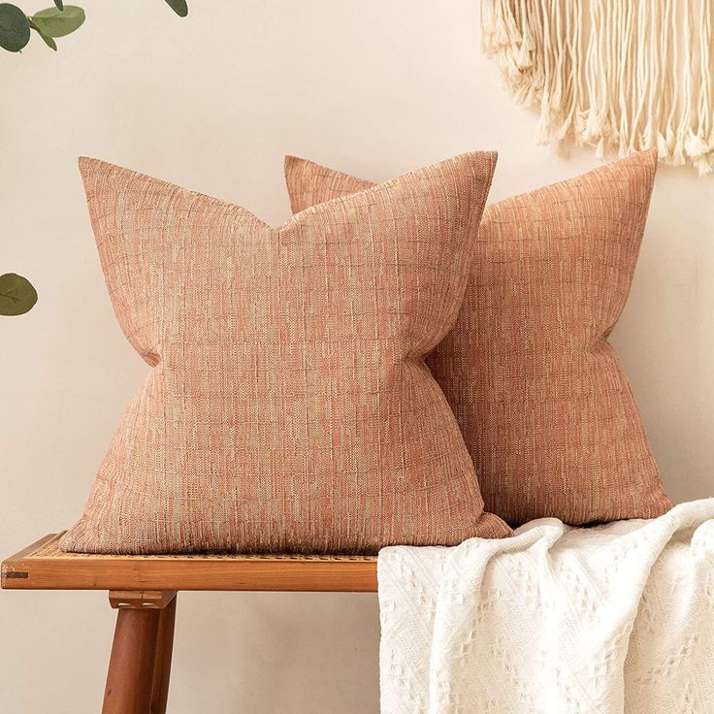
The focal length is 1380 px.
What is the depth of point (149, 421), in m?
1.401
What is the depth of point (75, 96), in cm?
179.4
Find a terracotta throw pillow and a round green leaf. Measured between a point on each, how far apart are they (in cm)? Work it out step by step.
Terracotta throw pillow: at (286, 370), depth ~ 138.6 cm
Round green leaf: at (58, 20), depth ~ 147.7 cm
Difference in the image plane ~ 44.9 cm
Depth difference = 147.7 - 138.6 = 9.1 cm
Distance = sqrt(difference in the image plane**2 + depth difference**2) = sqrt(44.9**2 + 9.1**2) = 45.8 cm
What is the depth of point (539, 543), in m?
1.352
